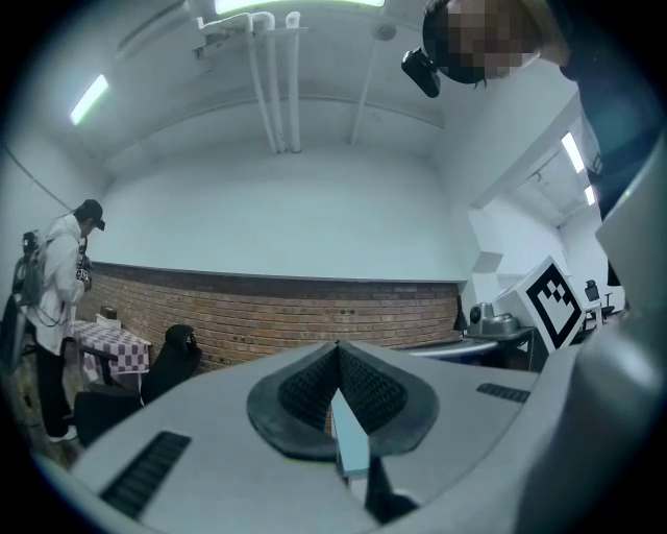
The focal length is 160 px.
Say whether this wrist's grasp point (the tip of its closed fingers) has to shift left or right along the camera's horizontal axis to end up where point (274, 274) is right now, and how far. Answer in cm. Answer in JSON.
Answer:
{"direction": "left", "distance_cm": 42.7}

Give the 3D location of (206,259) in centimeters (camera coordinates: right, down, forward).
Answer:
(-99.0, -4.5, 101.5)

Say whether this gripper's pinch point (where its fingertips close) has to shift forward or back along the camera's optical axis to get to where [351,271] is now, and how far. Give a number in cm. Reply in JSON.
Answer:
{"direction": "forward", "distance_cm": 99.4}

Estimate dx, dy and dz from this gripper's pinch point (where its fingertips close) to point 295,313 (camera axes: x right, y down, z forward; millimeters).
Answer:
(-301, 301, 994)

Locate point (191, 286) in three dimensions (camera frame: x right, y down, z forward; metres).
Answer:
(-1.228, 0.182, 1.060)

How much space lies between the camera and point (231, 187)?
1252 millimetres

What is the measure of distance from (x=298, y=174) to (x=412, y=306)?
1.564 meters

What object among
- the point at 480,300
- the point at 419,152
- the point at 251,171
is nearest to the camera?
the point at 480,300

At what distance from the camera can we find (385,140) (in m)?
1.621

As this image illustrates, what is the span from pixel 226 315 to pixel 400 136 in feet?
8.598

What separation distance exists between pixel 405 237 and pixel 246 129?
2169mm

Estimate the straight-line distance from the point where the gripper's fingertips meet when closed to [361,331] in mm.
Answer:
1107

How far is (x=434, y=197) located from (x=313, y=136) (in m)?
1.578

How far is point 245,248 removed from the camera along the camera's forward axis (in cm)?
107.7

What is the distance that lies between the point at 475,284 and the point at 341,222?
131.6cm

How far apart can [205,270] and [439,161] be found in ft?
8.955

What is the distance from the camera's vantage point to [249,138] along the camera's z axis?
1.503 meters

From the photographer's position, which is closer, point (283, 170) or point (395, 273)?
point (395, 273)

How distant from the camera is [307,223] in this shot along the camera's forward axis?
1.193 meters

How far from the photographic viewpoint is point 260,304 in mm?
1096

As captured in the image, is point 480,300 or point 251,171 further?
point 251,171

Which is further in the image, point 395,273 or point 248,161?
point 248,161

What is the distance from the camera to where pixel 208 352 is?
36.26 inches

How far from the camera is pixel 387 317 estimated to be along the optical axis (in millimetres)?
1161

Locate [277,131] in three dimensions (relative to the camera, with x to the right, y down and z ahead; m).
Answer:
(-0.571, -1.316, 1.231)

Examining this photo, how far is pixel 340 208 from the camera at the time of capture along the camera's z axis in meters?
1.272

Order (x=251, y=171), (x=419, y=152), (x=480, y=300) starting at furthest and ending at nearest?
(x=419, y=152)
(x=251, y=171)
(x=480, y=300)
